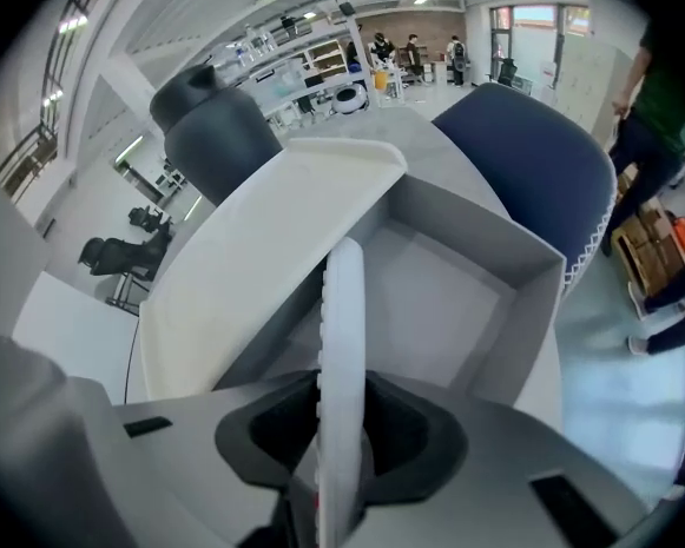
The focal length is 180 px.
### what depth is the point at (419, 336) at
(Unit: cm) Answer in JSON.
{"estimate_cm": 12.0}

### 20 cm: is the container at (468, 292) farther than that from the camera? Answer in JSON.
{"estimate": false}

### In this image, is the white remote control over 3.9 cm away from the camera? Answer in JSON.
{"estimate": true}

